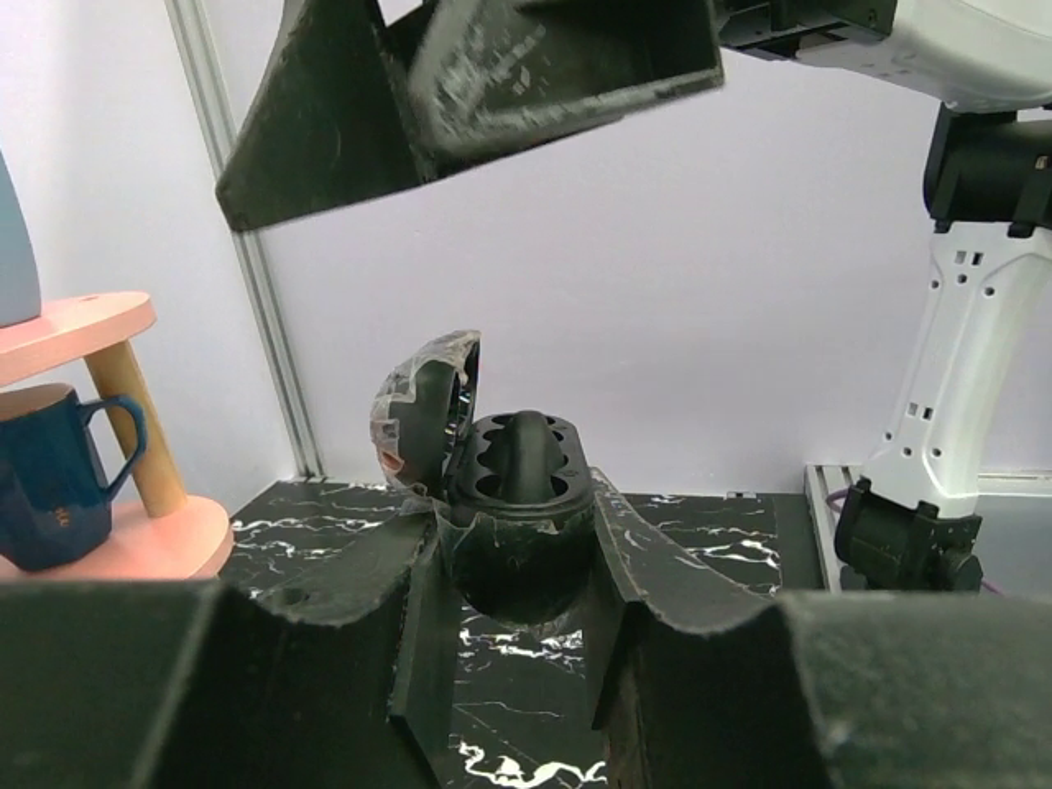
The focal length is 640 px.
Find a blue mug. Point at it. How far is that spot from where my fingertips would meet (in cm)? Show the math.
Where the fingertips would meet: pixel (520, 483), depth ≈ 14.9 cm
Blue mug: pixel (56, 497), depth ≈ 41.6 cm
Forward = object depth - fingertip depth = 41.6 - 14.9 = 26.7 cm
Right of the fingertips ≈ -30.8 cm
Down from the fingertips ≈ 4.4 cm
Distance = √(forward² + right² + down²) = √(26.7² + (-30.8)² + 4.4²) = 41.0 cm
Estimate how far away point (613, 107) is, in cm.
13.7
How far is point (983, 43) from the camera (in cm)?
31.7
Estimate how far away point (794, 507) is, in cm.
73.6
